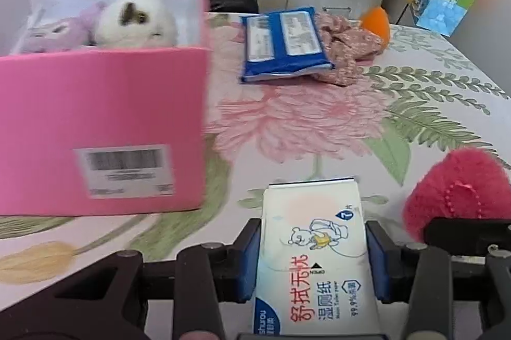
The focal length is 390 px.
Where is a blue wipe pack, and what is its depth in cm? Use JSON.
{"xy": [283, 43], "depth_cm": 36.9}
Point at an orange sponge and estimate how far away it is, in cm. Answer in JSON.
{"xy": [376, 20], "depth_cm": 42.8}
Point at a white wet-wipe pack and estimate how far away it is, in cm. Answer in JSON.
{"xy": [316, 264], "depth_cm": 13.1}
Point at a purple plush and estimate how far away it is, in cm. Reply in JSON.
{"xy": [56, 33], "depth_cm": 28.1}
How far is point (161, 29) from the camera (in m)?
0.293
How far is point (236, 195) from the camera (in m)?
0.246
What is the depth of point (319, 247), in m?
0.136
